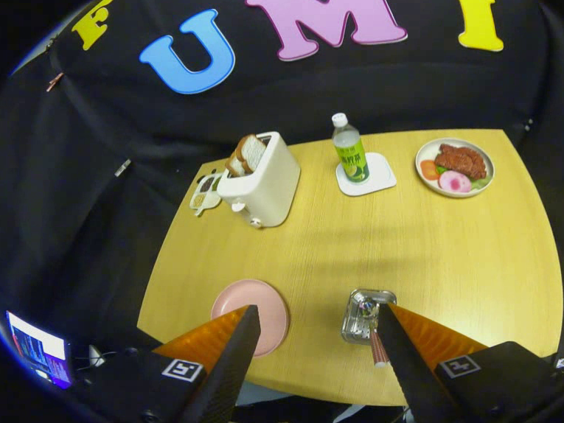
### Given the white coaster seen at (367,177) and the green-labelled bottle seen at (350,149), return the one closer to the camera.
The green-labelled bottle.

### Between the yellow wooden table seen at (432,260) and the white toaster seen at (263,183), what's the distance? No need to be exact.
39 cm.

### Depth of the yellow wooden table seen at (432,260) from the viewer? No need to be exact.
38 cm.

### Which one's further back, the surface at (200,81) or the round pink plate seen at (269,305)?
The surface at (200,81).

